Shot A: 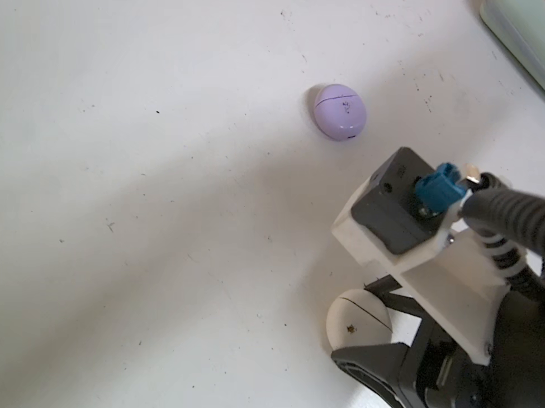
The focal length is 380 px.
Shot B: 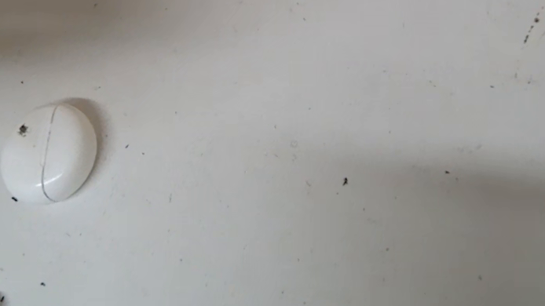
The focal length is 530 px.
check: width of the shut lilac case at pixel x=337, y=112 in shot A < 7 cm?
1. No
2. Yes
2.

